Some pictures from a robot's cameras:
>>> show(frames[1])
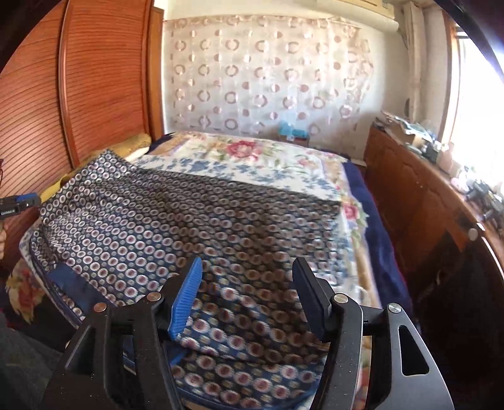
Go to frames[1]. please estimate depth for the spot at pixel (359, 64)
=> Along the camera's viewing axis, the spot at pixel (359, 64) is 1.32 m out.
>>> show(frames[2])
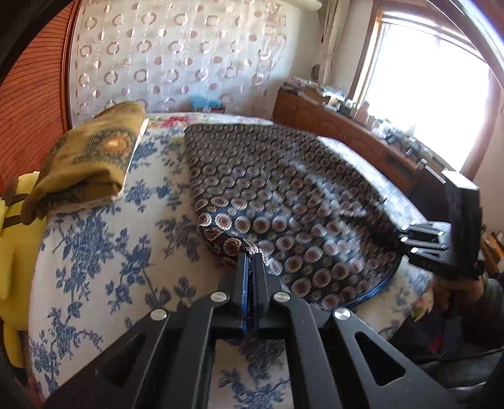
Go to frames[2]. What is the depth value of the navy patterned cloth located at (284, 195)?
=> The camera is separated from the navy patterned cloth located at (284, 195) by 0.22 m.
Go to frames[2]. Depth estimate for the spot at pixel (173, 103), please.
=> Along the camera's viewing axis, the spot at pixel (173, 103) is 1.69 m out.
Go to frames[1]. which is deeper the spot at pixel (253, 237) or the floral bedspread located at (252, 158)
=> Between the spot at pixel (253, 237) and the floral bedspread located at (252, 158), the more distant from the lens is the floral bedspread located at (252, 158).
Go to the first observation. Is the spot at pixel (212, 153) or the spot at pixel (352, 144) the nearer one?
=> Between the spot at pixel (212, 153) and the spot at pixel (352, 144), the lens is nearest to the spot at pixel (212, 153).
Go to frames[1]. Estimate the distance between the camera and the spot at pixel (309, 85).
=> The spot at pixel (309, 85) sits 1.63 m from the camera.
